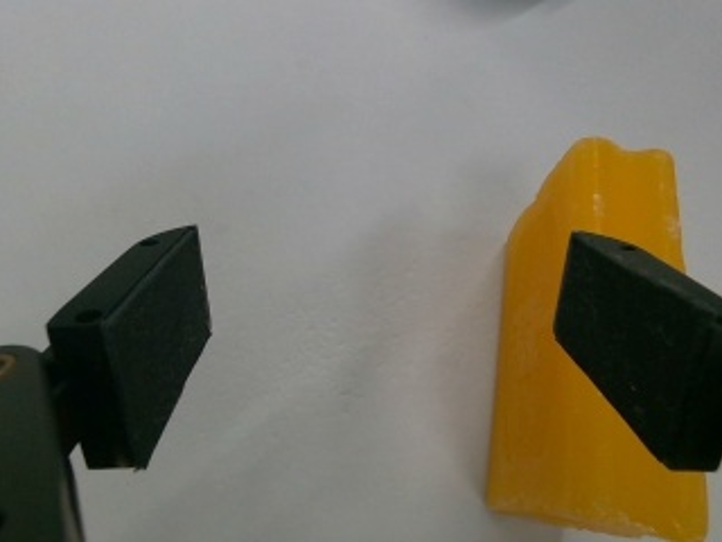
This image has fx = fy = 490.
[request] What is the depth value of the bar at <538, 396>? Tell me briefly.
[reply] I'd say 140 millimetres.
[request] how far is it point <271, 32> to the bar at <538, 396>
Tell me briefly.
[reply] Around 211 millimetres, point to point.
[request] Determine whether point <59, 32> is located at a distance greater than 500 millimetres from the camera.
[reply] No.
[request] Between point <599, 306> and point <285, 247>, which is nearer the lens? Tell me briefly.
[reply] Point <599, 306> is nearer.
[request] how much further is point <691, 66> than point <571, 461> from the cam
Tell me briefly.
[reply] It's 151 millimetres farther away.
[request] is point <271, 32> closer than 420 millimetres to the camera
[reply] Yes.
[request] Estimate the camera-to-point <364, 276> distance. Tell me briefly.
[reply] Roughly 195 millimetres from the viewpoint.
